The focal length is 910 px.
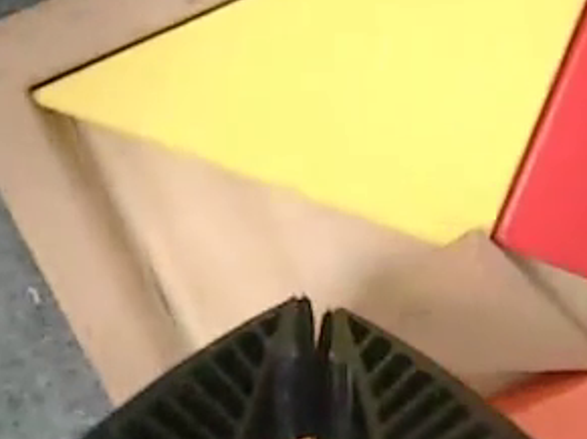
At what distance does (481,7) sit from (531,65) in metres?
0.012

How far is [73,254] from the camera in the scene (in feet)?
0.452

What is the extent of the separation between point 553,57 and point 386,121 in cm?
2.7

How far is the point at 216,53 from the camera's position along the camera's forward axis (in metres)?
0.133

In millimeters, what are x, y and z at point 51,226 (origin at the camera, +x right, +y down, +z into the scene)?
(-35, 1, 137)

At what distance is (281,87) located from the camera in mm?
134

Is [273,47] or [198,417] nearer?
[198,417]

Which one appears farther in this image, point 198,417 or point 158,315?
point 158,315

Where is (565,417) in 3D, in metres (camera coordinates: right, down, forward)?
(0.044, 0.032, 0.148)

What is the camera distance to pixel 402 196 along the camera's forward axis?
0.137m

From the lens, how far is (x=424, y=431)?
4.03 inches

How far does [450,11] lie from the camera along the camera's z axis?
0.431 feet

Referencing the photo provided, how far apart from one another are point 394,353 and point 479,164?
3.6 centimetres

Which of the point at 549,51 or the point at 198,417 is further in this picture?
the point at 549,51

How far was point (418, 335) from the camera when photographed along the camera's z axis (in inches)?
5.88

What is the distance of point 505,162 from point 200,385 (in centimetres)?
5.7

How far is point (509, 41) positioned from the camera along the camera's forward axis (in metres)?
0.132

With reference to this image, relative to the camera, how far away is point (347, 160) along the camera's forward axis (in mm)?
137

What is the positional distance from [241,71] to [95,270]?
0.120 feet

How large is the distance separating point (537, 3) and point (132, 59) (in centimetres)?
5.9

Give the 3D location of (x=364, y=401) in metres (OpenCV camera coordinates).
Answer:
(0.008, 0.021, 0.109)
